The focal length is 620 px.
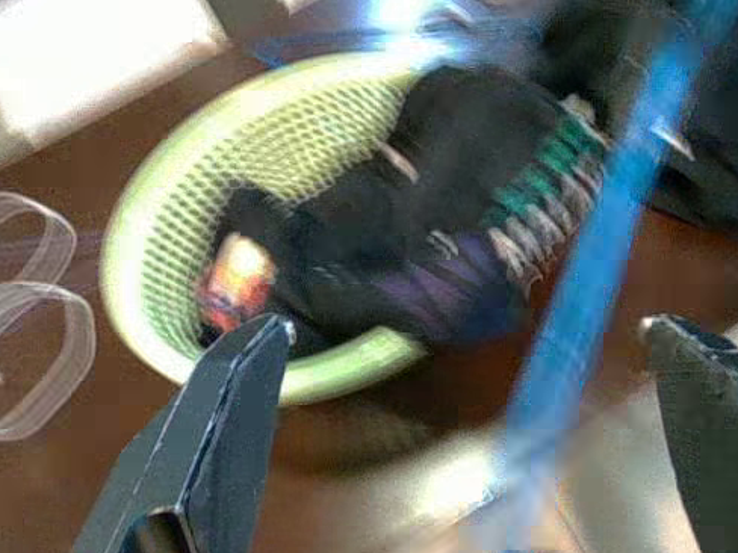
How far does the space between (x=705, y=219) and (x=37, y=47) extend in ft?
3.054

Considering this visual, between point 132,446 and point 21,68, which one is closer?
point 132,446

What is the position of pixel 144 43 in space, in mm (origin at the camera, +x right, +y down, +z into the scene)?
(-340, -355, 938)

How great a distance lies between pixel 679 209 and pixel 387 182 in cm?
22.8

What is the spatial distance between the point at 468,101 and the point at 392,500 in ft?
0.941

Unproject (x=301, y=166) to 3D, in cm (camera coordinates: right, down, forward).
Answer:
(-6.4, -10.5, 58.4)

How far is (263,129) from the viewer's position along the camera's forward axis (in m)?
0.565

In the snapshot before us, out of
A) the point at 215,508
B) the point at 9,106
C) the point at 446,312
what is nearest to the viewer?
the point at 215,508

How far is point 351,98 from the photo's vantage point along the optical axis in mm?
545

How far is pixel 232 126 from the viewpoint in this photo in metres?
0.559

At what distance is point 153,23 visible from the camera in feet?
3.080

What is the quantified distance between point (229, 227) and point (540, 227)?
0.277m

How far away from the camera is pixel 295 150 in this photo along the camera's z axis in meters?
0.577

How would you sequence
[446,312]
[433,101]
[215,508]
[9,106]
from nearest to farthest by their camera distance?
[215,508] < [446,312] < [433,101] < [9,106]

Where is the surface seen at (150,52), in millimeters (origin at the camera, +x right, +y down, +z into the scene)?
(-332, -342, 940)

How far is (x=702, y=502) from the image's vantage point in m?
0.085

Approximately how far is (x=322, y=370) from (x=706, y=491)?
0.299 meters

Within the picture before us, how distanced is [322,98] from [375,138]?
2.35 inches

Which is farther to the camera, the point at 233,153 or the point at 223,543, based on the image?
the point at 233,153

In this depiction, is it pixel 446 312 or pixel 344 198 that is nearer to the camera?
pixel 446 312

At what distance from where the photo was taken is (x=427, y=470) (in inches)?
16.08

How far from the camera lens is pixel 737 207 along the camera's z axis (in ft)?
1.394

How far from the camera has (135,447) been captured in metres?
0.078
